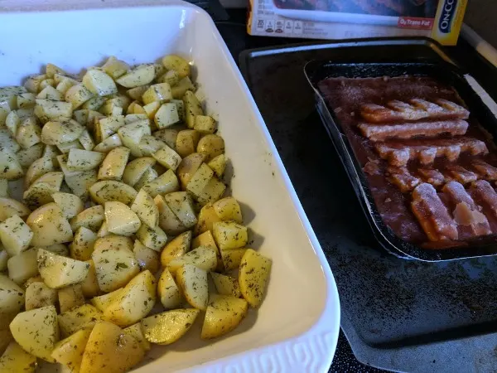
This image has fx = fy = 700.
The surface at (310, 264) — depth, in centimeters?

That's 46.6 cm.

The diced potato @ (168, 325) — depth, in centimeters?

That's 47.6 cm.

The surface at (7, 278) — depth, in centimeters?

That's 50.2 cm.

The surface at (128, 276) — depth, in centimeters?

That's 51.2 cm.

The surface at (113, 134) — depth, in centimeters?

That's 60.1 cm.

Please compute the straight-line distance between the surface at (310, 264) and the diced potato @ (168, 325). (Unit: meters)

Looks like 0.105 m.

